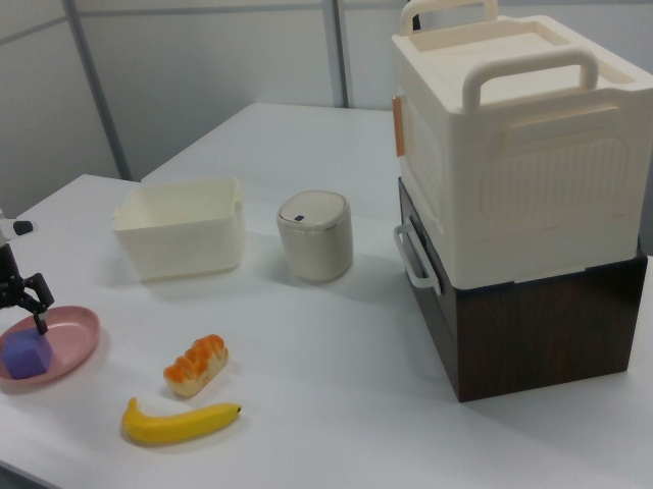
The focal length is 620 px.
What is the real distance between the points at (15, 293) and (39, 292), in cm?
3.9
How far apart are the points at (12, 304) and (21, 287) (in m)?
0.03
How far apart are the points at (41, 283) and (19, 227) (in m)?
0.10
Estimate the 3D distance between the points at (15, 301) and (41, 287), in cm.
4.5
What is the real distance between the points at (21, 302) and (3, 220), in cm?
14.0
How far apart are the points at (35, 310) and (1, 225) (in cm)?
15.3
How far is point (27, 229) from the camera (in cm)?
106.1
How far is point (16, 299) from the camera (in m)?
1.05
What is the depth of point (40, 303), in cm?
105.6
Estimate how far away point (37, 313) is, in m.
1.06
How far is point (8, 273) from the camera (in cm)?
103.6
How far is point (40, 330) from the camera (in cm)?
106.9
